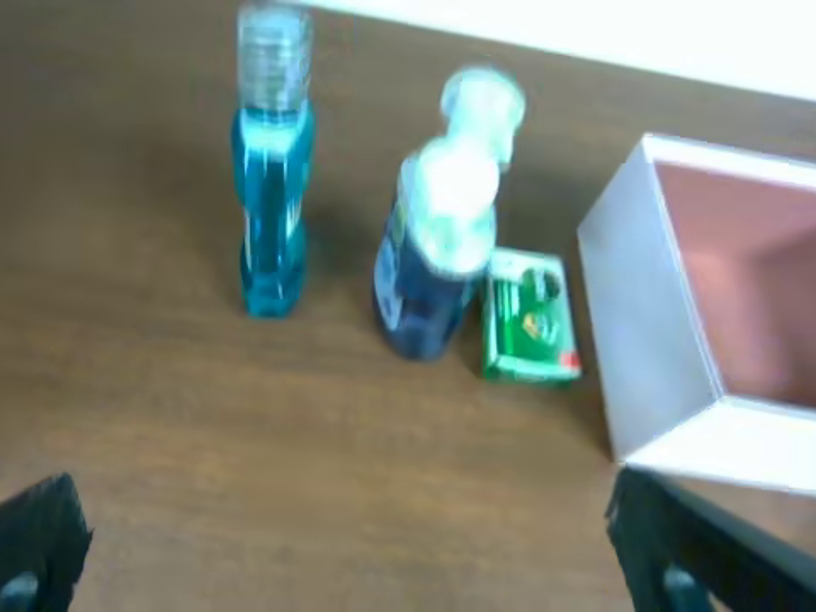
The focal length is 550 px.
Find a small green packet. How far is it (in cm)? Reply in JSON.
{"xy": [527, 315], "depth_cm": 34.4}
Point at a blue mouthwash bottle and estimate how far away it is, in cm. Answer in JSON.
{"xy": [272, 170], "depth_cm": 25.4}
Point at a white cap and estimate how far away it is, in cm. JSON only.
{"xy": [487, 104], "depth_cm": 24.5}
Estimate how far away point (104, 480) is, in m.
0.282
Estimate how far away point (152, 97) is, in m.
0.458
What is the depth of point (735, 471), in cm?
31.8
